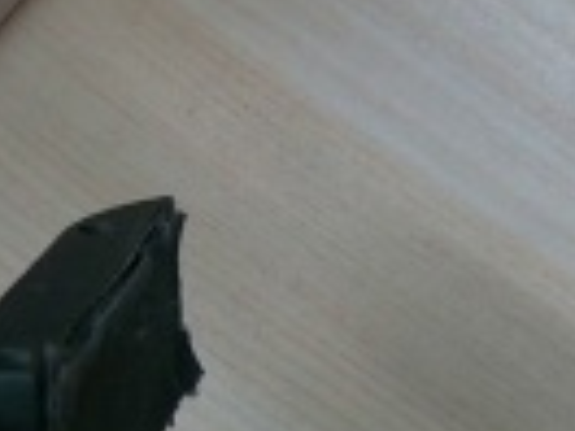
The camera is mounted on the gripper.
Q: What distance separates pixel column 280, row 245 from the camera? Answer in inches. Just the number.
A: 6.3
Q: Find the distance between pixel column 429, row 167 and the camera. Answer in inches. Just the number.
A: 6.3
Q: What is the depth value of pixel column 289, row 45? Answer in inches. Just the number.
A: 6.5
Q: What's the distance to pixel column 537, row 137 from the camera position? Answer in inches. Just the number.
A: 6.2
